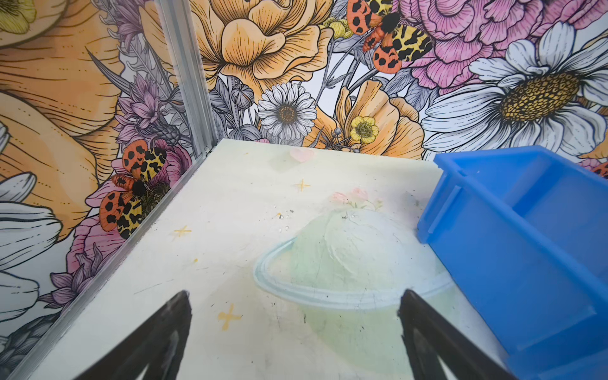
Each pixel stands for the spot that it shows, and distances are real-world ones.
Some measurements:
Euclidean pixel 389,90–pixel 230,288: 16.3 inches
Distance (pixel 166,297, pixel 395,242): 11.6 inches
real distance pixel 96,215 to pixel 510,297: 19.3 inches
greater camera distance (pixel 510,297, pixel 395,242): pixel 395,242
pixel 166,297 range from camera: 9.5 inches
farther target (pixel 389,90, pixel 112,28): pixel 389,90
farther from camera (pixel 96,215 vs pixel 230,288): pixel 96,215
